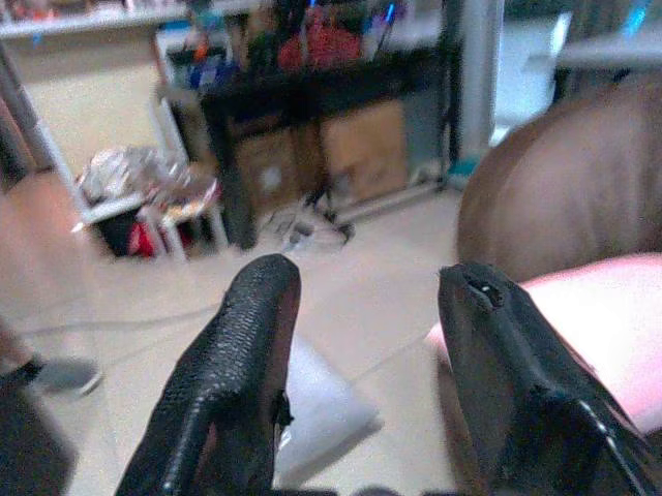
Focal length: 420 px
(1) What is the true 3D distance from the grey pillow at pixel <321, 407> to the spot at <411, 432>?
Solution: roughly 23.5 centimeters
(2) In this photo, does the spot at <411, 432> lie less than 42 centimeters from the point the shot was taken from? Reply YES or NO.
Solution: NO
(3) The grey pillow at pixel <321, 407> is how far from the camera?
Solution: roughly 96.5 centimeters
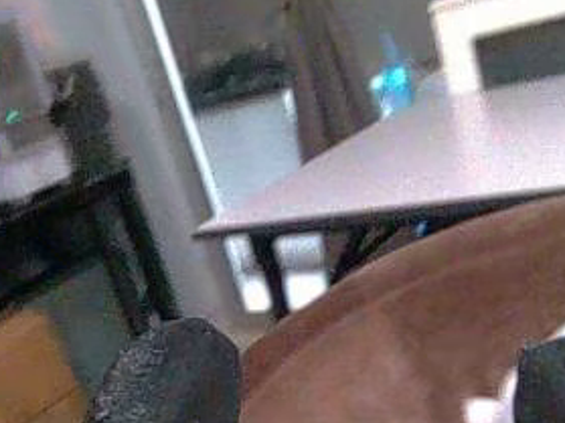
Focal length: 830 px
(4) What is the true 3D distance from the spot at <525, 359> to the spot at <347, 391>?
Solution: roughly 60.9 centimeters
(5) In this photo, does the spot at <173, 347> lie less than 4 centimeters from the point the shot was taken from? Reply YES or NO.
Solution: NO
(6) The spot at <525, 359> is how far from the camera?
Solution: roughly 9.8 centimeters
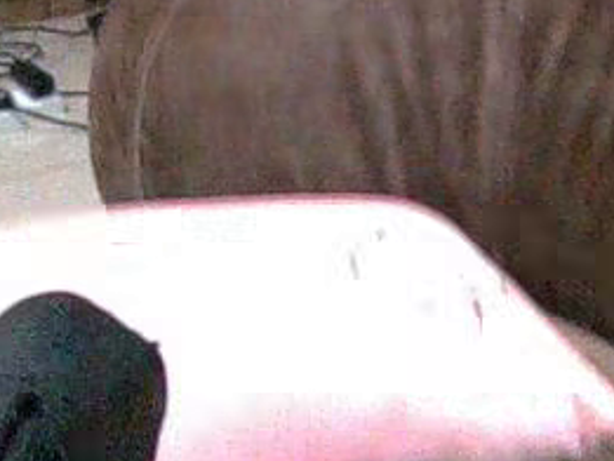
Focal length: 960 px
(7) What is the true 3D distance from the pink pillow at pixel <245, 361> to the spot at <3, 257>?
Solution: roughly 16.4 centimeters
(8) In this photo, does the pink pillow at pixel <245, 361> lie less than 58 centimeters from the point the shot was taken from? Reply YES or NO.
Solution: YES
(9) The spot at <568, 276> is how far from the camera?
Solution: roughly 70.0 centimeters
